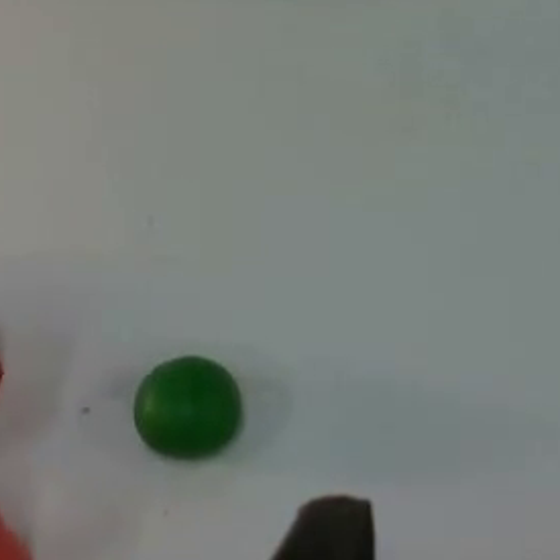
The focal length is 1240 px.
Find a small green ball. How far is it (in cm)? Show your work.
Location: (186, 400)
Opposite edges: (135, 407), (241, 407)
Size in the image = 241 − 135 = 106 px
Real size ≈ 4.3 cm
Depth = focal length × real size ÷ size in the image = 1240 × 4.3 ÷ 106 = 50.3 cm
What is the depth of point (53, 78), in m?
0.674
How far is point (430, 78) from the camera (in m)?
0.672
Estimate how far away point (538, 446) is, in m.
0.530
